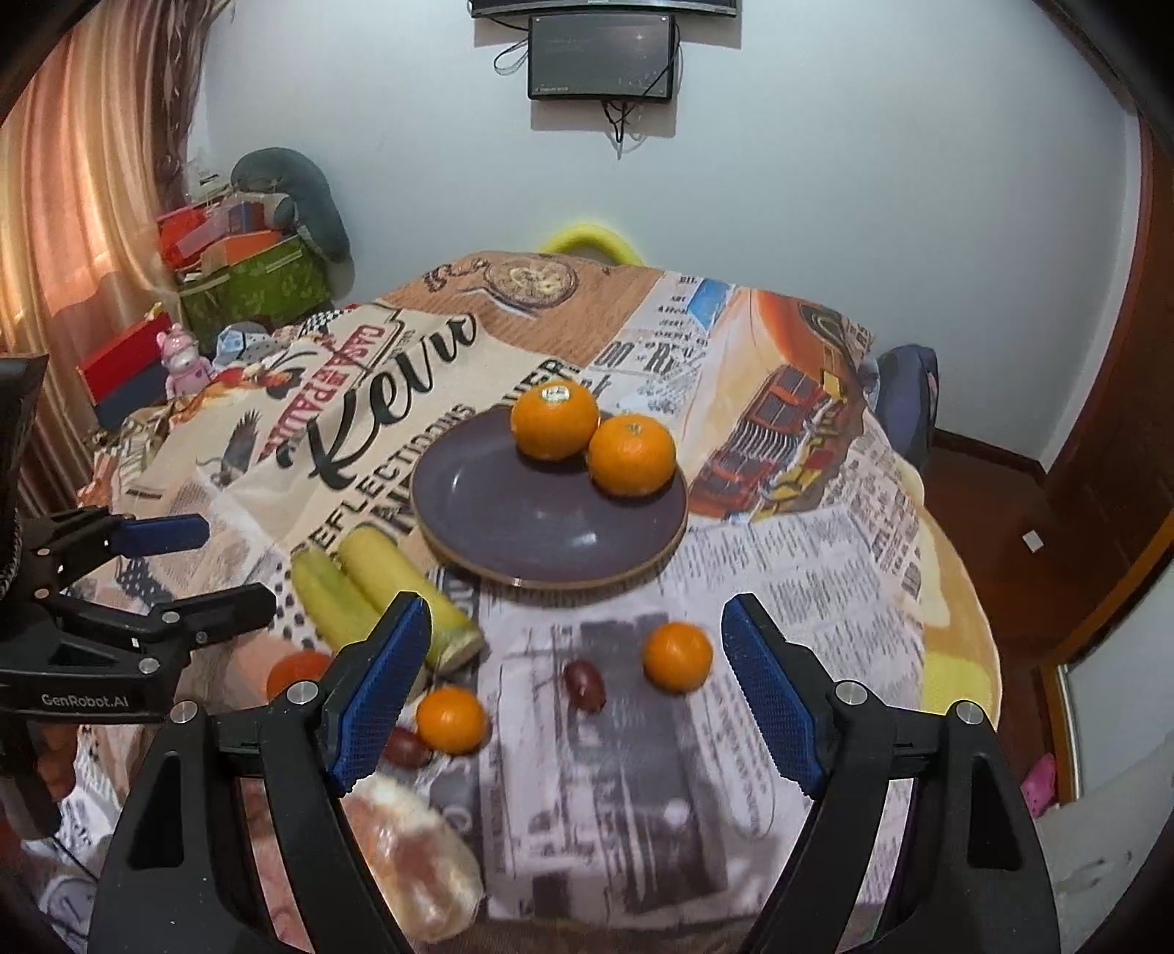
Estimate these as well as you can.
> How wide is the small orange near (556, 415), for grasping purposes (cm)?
6.5 centimeters
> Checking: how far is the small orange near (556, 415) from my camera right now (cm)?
31.9 centimeters
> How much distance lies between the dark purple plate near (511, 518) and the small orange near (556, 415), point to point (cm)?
7.9 centimeters
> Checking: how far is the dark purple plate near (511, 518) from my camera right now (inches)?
12.2 inches
